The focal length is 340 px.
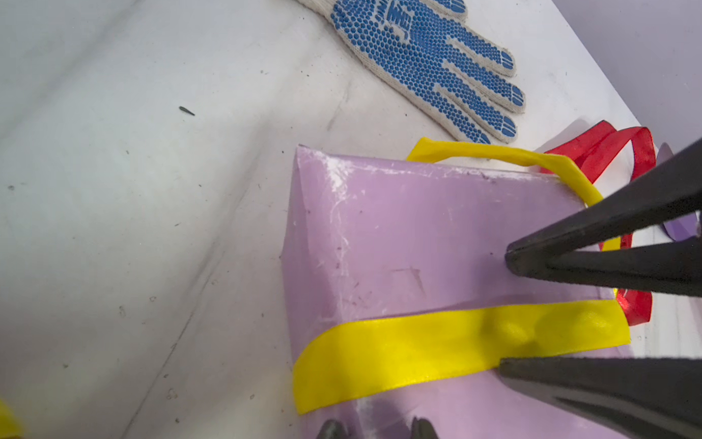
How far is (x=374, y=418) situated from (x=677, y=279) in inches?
4.46

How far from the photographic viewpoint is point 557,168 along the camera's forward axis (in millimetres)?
156

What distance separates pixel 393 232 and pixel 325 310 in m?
0.033

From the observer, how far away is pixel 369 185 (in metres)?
0.119

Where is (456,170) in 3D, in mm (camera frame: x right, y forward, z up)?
(43, 136, 18)

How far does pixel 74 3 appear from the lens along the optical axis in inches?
7.53

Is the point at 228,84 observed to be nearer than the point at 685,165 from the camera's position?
No

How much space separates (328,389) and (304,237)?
0.148 ft

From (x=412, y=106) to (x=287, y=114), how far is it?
0.310 ft

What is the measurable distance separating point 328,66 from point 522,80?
0.650 ft

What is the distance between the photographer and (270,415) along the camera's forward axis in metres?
0.151

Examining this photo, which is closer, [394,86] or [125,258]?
[125,258]

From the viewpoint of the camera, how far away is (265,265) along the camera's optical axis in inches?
6.87

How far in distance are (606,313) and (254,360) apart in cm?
15.3

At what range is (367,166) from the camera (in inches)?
4.78

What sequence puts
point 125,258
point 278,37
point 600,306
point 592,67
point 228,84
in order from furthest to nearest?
point 592,67 > point 278,37 > point 228,84 > point 125,258 > point 600,306

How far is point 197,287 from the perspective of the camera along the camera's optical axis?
0.526 ft

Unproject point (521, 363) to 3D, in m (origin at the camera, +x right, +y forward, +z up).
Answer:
(0.053, 0.099, -0.042)

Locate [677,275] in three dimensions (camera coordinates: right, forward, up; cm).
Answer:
(11.4, 10.9, -1.8)

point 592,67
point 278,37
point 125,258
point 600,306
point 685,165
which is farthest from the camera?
point 592,67

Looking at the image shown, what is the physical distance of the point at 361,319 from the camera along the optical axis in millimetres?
100

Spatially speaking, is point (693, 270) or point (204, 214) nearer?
point (693, 270)

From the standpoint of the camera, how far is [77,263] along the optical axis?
0.490 feet
